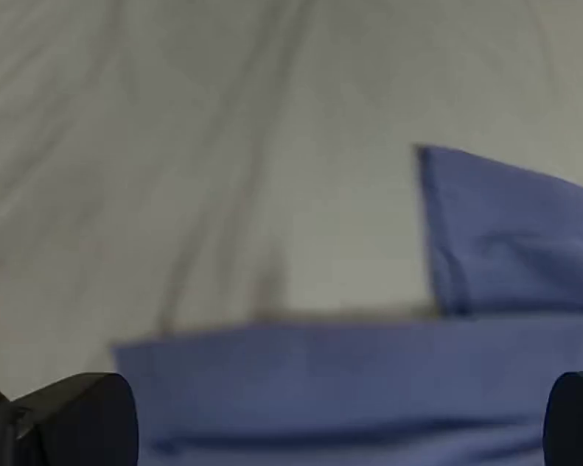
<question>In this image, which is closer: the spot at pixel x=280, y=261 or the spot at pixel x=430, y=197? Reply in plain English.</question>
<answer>It's the spot at pixel x=280, y=261.</answer>
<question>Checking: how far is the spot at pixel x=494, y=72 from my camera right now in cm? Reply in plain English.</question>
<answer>Somewhere near 35.7 cm.</answer>
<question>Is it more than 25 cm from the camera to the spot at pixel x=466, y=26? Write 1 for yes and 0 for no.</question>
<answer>1</answer>
